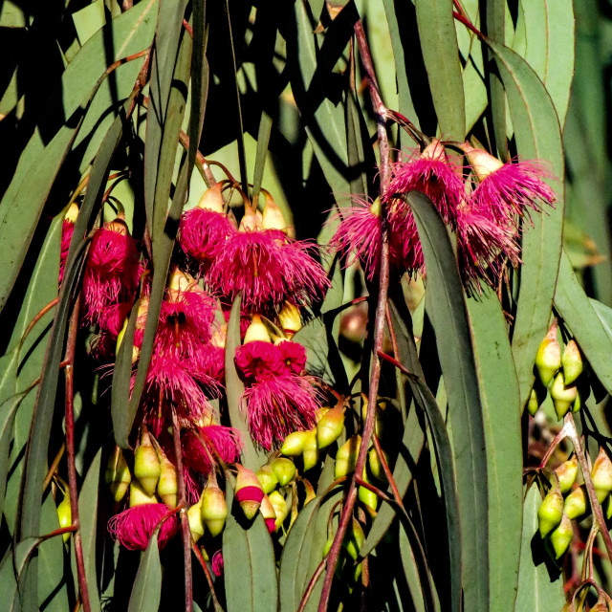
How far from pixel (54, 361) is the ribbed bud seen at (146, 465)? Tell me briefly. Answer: The ribbed bud seen at (146, 465) and pixel (54, 361) sit about 46 mm from each other.
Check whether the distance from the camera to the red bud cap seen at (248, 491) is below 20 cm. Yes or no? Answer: No
